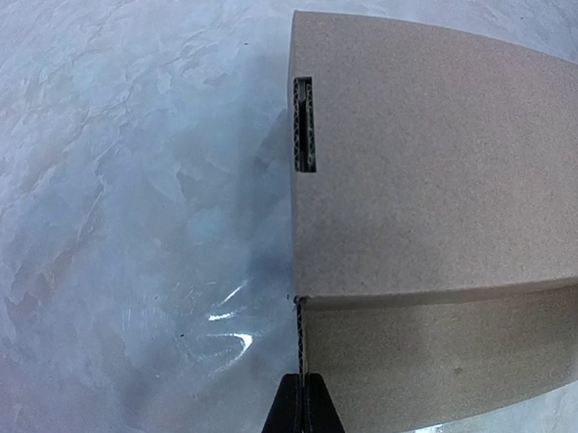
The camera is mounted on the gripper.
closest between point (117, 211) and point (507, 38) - point (117, 211)
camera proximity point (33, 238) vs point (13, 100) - point (33, 238)
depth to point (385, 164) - 0.088 metres
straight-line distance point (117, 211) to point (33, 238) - 0.050 metres
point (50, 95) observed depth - 0.160 metres
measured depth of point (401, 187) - 0.087 metres
